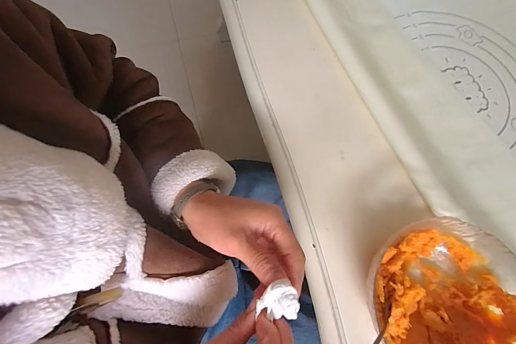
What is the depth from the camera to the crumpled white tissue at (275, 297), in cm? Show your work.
Opposite edges: (256, 303), (300, 303)
True span across the view: about 3.5 cm
Span in pixels = 300 - 256 = 44 px
Focal length: about 280 px
Depth = focal length * true span / span in pixels = 280 * 3.5 / 44 = 22.3 cm
